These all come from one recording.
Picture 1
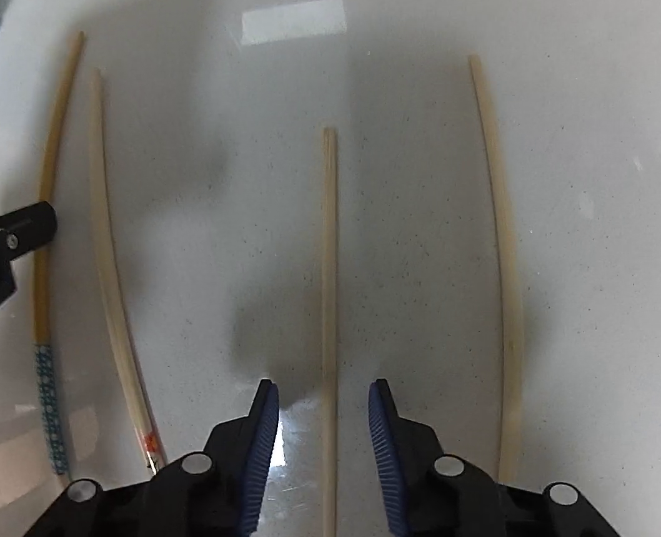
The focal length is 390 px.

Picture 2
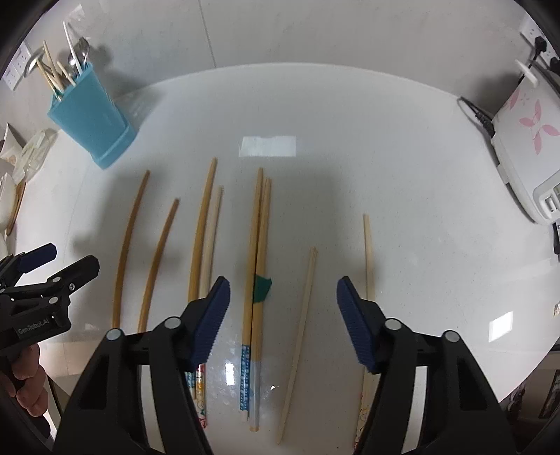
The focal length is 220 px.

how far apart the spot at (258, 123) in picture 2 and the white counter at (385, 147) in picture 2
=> ~15.1 cm.
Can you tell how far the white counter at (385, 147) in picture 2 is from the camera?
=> ~21.9 cm.
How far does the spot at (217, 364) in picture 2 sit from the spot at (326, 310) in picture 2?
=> ~10.5 cm.
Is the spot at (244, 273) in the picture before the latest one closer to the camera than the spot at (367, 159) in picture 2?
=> Yes.
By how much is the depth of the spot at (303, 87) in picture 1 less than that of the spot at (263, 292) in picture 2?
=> 3.7 cm.
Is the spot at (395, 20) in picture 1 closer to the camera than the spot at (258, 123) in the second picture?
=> Yes.
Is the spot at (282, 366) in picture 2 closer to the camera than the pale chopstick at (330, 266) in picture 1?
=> No.
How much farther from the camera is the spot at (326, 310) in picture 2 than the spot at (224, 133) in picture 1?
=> 3.1 cm.
